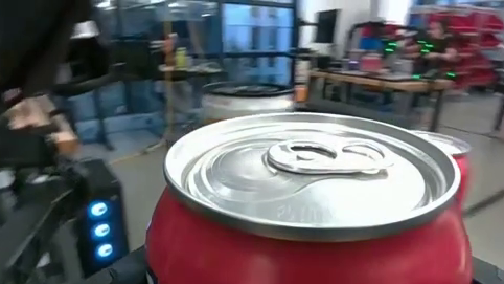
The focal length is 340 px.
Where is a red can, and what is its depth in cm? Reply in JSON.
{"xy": [307, 261], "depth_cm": 5.7}
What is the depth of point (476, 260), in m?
0.078
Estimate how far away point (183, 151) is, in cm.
7.9
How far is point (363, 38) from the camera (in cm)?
342.1
